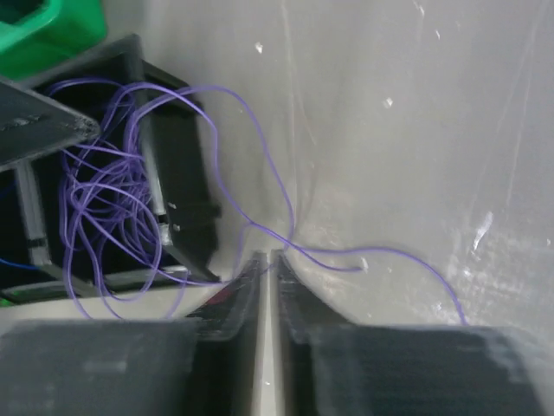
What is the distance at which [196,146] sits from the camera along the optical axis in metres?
0.290

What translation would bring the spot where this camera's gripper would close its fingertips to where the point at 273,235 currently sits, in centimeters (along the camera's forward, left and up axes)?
(12.9, -0.1, 0.0)

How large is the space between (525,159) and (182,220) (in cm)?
23.2

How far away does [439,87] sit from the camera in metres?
0.234

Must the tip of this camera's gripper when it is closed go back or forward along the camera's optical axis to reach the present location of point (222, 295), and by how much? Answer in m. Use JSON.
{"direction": "back", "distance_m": 0.055}

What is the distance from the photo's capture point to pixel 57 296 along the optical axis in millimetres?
310

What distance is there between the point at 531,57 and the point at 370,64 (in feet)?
0.328

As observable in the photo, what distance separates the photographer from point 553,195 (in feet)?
0.705

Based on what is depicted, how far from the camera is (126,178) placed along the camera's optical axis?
274 mm

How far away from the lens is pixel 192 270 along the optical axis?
0.804ft

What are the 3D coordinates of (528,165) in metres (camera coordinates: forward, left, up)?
(0.219, -0.164, 0.030)

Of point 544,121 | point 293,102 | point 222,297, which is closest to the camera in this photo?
point 222,297

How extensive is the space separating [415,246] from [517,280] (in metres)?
0.067

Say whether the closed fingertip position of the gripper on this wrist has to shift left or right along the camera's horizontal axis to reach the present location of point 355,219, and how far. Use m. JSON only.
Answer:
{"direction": "right", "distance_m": 0.063}

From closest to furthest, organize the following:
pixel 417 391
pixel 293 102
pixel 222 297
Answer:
1. pixel 417 391
2. pixel 222 297
3. pixel 293 102

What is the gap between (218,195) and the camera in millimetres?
293

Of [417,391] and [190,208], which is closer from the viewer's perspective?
[417,391]

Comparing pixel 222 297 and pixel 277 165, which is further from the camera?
pixel 277 165

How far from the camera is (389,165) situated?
24.6 centimetres

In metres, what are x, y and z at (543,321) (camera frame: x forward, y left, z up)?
(0.220, -0.175, -0.072)

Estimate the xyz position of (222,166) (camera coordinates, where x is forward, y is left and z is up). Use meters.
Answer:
(0.290, 0.046, 0.038)

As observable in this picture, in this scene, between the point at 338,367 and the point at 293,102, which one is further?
the point at 293,102

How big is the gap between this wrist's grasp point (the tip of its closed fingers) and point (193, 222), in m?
0.116

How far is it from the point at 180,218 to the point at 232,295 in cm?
15.1

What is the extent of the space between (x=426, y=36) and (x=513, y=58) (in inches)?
2.25

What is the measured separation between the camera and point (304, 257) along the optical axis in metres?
0.271

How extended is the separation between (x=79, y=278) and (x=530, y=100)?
1.165 feet
